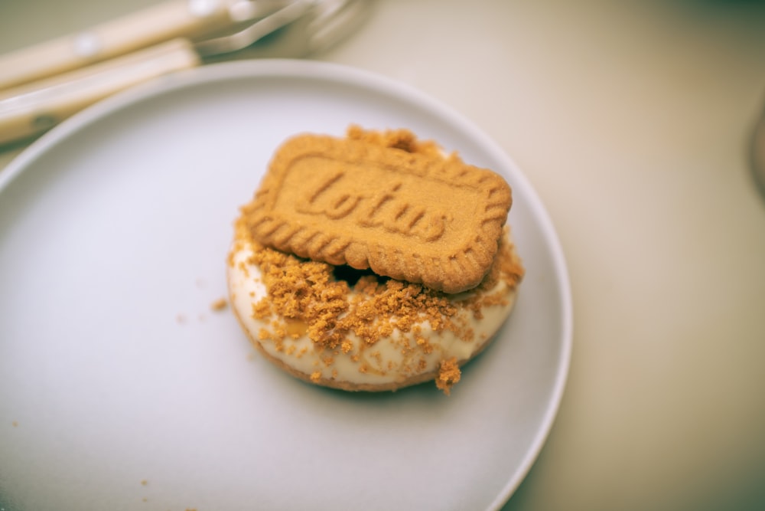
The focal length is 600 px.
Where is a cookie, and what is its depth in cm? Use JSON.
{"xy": [382, 208], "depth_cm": 14.7}
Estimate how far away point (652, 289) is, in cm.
17.6
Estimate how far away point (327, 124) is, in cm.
19.2
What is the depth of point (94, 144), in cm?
18.6
